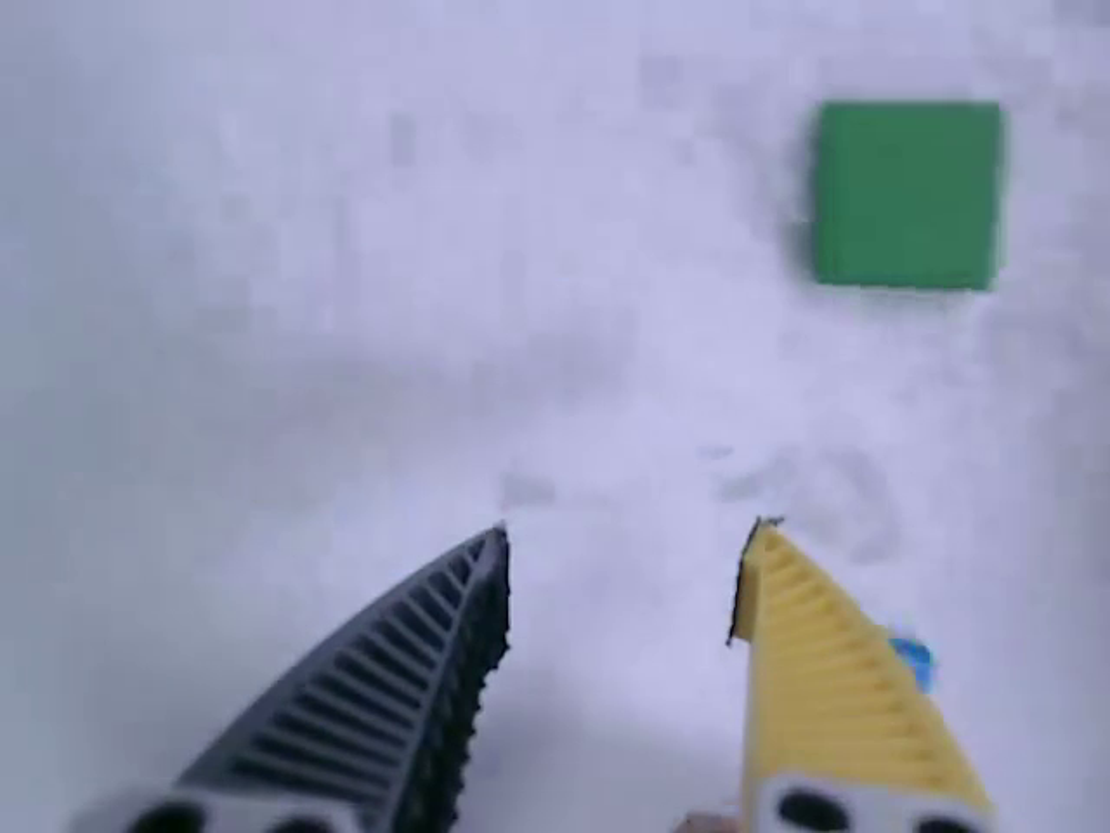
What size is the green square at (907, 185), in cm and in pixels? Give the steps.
Actual size: about 3.6 cm
Endpoints: (907, 101), (907, 287)
Size in pixels = 287 - 101 = 186 px
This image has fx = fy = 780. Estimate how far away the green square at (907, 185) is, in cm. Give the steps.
Distance from the camera = focal length * actual size / size in pixels = 780 * 3.6 / 186 = 15.1 cm
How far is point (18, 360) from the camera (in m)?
0.203
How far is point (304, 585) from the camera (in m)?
0.206
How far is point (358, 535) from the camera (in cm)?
20.1
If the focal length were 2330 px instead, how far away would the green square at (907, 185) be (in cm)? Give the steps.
Distance from the camera = focal length * actual size / size in pixels = 2330 * 3.6 / 186 = 45.1 cm
